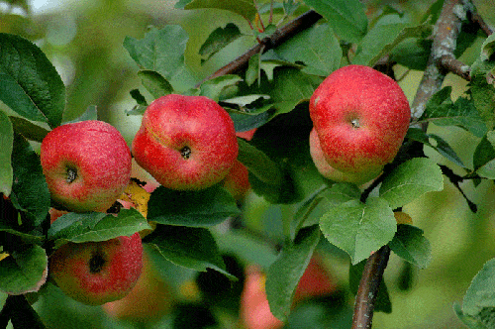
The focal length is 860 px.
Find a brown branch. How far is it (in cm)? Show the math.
Pixel: (268, 44)
Edge pixels: (196, 87), (317, 13)
Span in pixels = sqrt((317 - 196)**2 + (87 - 13)**2) = 142 px
Physical span ~ 11.2 cm
Depth = focal length * physical span / span in pixels = 860 * 11.2 / 142 = 67.8 cm
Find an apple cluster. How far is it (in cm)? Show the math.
Pixel: (106, 175)
Edge pixels: (50, 265), (215, 102)
Span in pixels = sqrt((215 - 50)**2 + (265 - 102)**2) = 232 px
Physical span ~ 14.8 cm
Depth = focal length * physical span / span in pixels = 860 * 14.8 / 232 = 54.9 cm
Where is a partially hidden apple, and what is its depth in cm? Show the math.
Pixel: (359, 119)
Edge pixels: (351, 65), (370, 174)
Span in pixels = sqrt((370 - 351)**2 + (174 - 65)**2) = 111 px
Physical span ~ 7.4 cm
Depth = focal length * physical span / span in pixels = 860 * 7.4 / 111 = 57.3 cm
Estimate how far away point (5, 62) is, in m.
0.539
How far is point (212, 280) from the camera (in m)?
0.775
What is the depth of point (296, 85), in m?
0.650
